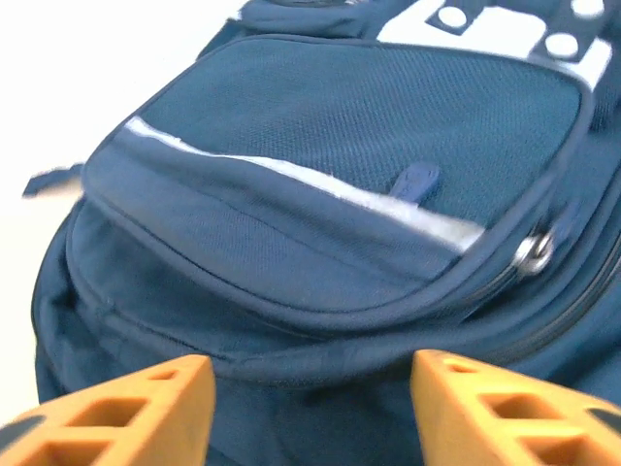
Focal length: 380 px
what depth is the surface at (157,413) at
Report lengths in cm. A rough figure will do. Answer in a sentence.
In camera coordinates, the surface at (157,413) has a depth of 7cm.

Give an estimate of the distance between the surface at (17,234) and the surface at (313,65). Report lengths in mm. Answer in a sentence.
The distance from the surface at (17,234) to the surface at (313,65) is 308mm.

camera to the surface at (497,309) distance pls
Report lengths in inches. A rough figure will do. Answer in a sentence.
From where the picture was taken, the surface at (497,309) is about 4in away.

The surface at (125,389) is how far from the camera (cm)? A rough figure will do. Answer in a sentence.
The surface at (125,389) is at a depth of 7cm.

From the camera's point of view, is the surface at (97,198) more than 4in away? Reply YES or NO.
YES

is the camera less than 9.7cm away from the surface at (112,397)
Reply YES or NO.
YES

